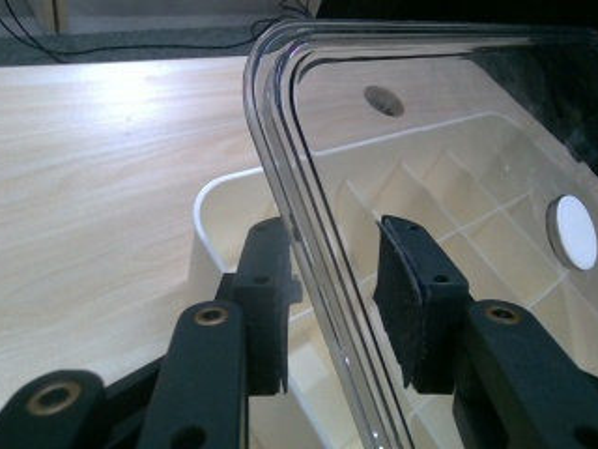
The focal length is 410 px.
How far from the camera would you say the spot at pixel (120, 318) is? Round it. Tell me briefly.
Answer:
Close to 21 centimeters.
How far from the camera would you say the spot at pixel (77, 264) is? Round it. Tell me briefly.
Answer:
Close to 22 centimeters.
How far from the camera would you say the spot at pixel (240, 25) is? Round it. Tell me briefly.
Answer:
Close to 168 centimeters.
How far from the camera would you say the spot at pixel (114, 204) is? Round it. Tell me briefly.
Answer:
Close to 25 centimeters.
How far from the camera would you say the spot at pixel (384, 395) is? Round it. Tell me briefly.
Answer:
Close to 9 centimeters.
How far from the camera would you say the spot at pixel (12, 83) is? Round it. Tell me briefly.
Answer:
Close to 28 centimeters.
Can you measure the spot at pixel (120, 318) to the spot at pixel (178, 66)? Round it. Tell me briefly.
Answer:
The distance is about 23 centimeters.
